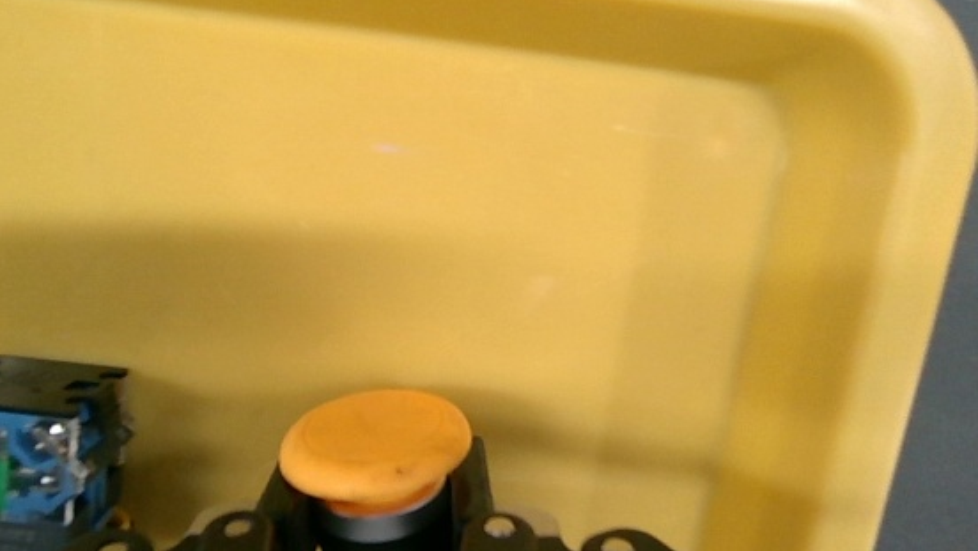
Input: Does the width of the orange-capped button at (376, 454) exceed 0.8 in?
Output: yes
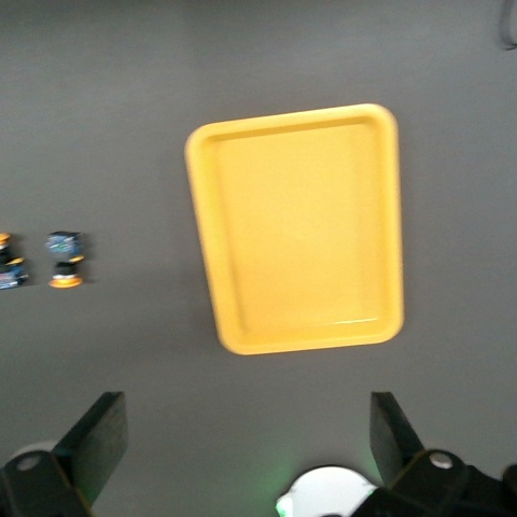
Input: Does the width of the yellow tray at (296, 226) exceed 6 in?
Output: yes
